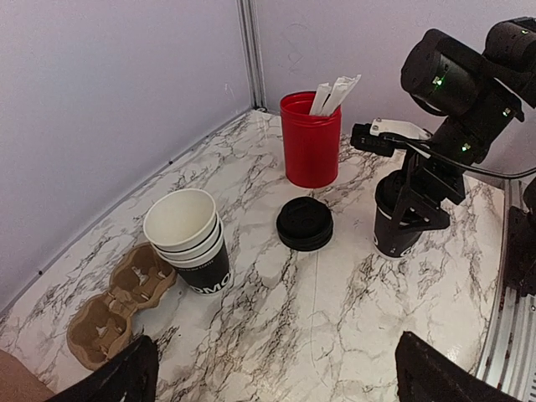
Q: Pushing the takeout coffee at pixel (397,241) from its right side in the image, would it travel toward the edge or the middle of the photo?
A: The middle.
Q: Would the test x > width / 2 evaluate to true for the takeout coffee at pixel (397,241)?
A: Yes.
